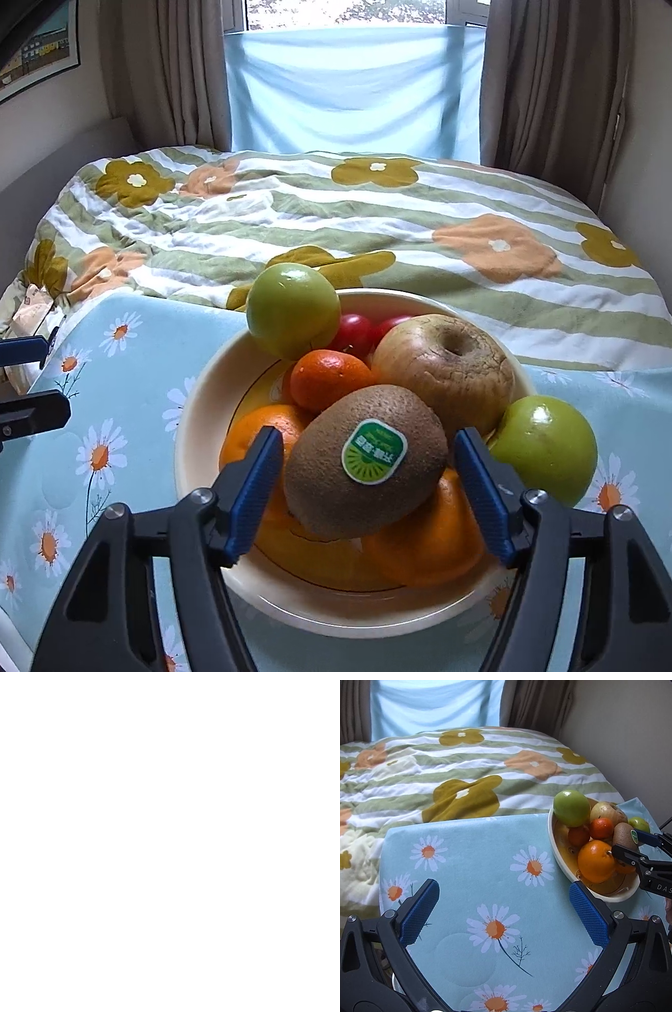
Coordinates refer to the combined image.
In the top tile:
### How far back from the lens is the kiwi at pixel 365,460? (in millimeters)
~94 millimeters

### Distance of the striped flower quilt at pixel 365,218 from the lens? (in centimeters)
~70.1 centimeters

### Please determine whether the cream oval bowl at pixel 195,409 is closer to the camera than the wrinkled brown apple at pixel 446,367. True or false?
false

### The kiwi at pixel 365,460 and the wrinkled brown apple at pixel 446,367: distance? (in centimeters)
~5.6 centimeters

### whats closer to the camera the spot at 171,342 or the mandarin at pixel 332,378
the mandarin at pixel 332,378

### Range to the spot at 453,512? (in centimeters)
~10.1 centimeters

